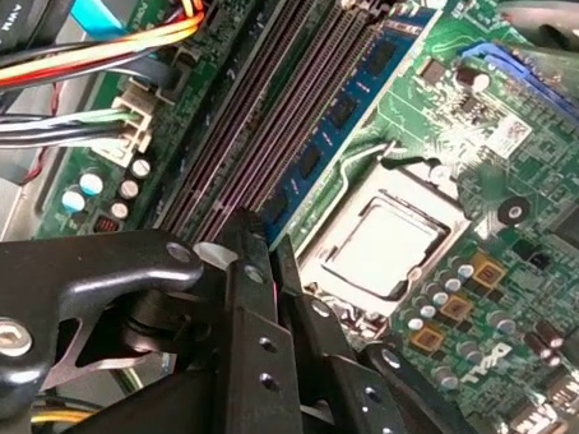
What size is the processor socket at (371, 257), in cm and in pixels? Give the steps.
Physical size: about 5.5 cm
Opposite edges: (340, 298), (430, 184)
Apparent size = sqrt((430 - 340)^2 + (298 - 184)^2) = 145 px
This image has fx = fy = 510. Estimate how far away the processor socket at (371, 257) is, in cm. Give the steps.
Distance = focal length * physical size / apparent size = 510 * 5.5 / 145 = 19.3 cm
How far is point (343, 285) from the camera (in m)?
0.201
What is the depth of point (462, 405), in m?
0.243
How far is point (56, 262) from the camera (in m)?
0.094
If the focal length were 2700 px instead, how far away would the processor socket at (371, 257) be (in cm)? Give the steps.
Distance = focal length * physical size / apparent size = 2700 * 5.5 / 145 = 102.4 cm
